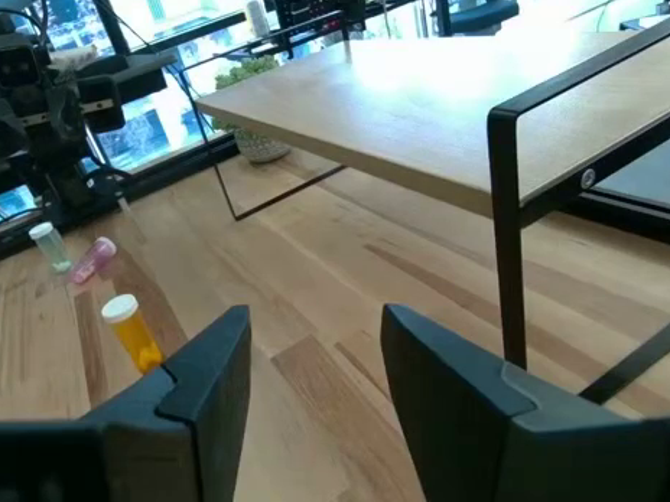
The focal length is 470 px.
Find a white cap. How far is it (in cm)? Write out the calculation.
Position in the image: (120, 307)
Opposite edges: (104, 319), (134, 299)
Span in the image = sqrt((134 - 104)^2 + (319 - 299)^2) = 36 px
Physical span ≈ 2.5 cm
Distance = focal length * physical span / span in the image = 470 * 2.5 / 36 = 32.6 cm
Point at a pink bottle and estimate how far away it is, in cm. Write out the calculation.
Position in the image: (101, 251)
Opposite edges: (72, 281), (112, 241)
Span in the image = sqrt((112 - 72)^2 + (281 - 241)^2) = 57 px
Physical span ≈ 6.5 cm
Distance = focal length * physical span / span in the image = 470 * 6.5 / 57 = 53.6 cm
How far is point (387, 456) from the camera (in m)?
0.253
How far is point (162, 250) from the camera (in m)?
0.548
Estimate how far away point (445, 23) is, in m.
3.060
